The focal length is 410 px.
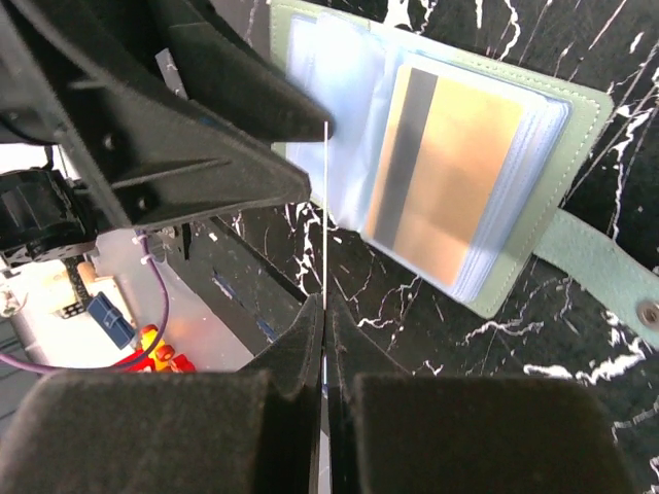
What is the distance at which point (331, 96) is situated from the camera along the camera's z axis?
196 millimetres

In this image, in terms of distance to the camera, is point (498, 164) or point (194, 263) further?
point (194, 263)

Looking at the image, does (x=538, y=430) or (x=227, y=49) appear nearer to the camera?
(x=538, y=430)

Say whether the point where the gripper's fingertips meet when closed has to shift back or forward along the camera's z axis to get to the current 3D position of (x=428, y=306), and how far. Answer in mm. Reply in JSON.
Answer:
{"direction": "forward", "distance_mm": 69}

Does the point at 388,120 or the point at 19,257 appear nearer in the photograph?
the point at 388,120

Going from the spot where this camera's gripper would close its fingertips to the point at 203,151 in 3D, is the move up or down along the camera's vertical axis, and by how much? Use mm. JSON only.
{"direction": "up", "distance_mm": 59}

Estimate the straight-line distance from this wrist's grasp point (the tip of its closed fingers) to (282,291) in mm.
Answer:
184

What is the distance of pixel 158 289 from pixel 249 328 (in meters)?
0.235

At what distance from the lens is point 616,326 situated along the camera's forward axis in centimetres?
15.4

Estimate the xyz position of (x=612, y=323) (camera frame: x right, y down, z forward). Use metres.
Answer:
(0.109, 0.028, 0.154)

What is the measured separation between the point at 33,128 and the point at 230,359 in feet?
1.121

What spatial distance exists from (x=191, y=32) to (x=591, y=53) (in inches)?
6.35

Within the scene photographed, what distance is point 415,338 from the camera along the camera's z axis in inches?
9.23

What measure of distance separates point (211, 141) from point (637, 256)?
16.0 cm

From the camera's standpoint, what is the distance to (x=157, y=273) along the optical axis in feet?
1.720

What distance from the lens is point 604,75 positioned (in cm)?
12.7

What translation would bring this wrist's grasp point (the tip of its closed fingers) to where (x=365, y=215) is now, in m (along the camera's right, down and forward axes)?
(0.020, -0.038, 0.061)

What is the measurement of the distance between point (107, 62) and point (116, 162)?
0.039 meters

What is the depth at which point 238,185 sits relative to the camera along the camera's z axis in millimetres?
169

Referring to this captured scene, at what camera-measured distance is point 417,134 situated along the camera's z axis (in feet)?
0.557

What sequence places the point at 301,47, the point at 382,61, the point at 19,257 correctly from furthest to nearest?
the point at 19,257 > the point at 301,47 > the point at 382,61

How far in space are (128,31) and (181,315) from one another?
420 mm

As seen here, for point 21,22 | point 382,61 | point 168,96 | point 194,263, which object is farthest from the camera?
point 194,263

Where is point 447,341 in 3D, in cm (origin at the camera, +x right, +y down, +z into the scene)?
(6.3, 4.9, 21.8)

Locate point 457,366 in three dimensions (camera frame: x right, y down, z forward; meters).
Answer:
(0.070, 0.063, 0.220)

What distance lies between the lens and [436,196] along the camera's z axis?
17.5cm

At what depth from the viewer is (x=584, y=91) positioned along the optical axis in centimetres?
13.1
